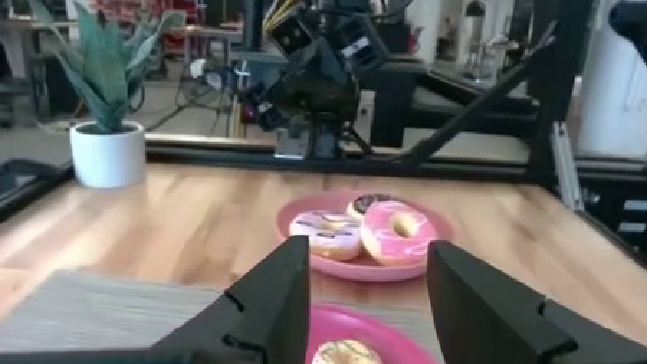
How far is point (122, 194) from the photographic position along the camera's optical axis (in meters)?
0.600

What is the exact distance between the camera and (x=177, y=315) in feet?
1.252

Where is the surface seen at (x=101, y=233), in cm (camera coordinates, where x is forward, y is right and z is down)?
(50.9, -24.1, 5.6)

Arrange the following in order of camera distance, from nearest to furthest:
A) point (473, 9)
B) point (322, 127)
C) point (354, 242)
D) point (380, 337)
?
point (380, 337), point (354, 242), point (322, 127), point (473, 9)

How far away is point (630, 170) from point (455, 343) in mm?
867

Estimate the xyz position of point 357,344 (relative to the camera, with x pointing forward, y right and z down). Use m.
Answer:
(0.316, 0.023, 0.110)

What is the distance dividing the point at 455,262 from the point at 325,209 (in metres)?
0.484

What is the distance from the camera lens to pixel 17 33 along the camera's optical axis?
11.877ft

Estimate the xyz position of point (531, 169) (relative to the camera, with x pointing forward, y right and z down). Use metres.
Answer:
(0.730, 0.330, -0.020)

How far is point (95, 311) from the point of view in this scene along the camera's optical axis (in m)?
0.381

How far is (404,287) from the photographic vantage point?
432 mm

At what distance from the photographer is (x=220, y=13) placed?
4046 mm

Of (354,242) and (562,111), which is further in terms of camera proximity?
(562,111)

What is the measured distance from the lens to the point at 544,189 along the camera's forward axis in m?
0.720

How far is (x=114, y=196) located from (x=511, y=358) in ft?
1.970

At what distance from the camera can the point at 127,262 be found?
1.509ft

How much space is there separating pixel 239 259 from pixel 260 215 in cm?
10.4

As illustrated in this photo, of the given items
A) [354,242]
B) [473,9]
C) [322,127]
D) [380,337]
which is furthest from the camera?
[473,9]

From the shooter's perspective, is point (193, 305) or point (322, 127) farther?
point (322, 127)

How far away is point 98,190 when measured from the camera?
1.996 feet

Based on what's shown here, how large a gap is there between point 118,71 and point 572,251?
592 millimetres

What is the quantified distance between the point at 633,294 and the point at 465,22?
3.693 meters
